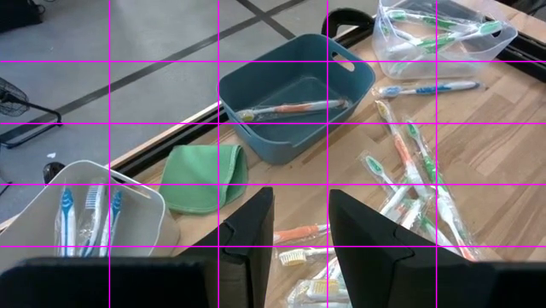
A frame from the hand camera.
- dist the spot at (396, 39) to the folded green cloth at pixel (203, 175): 398 millimeters
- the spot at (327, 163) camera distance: 400 millimeters
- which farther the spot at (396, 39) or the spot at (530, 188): The spot at (396, 39)
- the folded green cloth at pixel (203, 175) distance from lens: 371 millimeters
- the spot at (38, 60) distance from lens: 1797 millimeters
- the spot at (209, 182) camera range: 365 millimeters
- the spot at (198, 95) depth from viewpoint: 1628 millimeters
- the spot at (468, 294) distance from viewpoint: 39 millimeters
